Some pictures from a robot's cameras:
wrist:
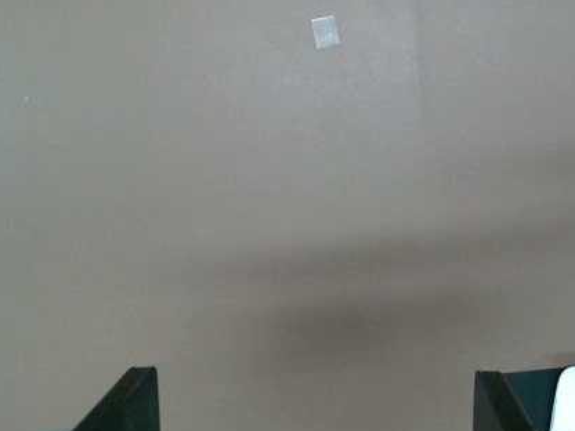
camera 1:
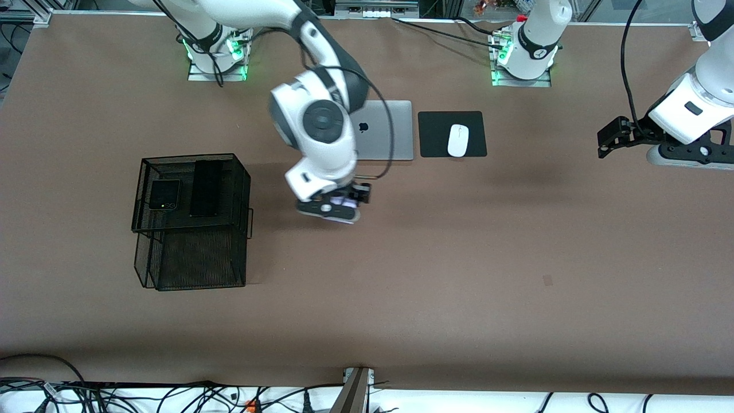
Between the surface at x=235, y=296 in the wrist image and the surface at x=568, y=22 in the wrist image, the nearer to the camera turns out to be the surface at x=568, y=22 in the wrist image.
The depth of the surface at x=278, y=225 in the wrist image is 57.8 centimetres.
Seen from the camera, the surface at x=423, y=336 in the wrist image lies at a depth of 57.5 centimetres.
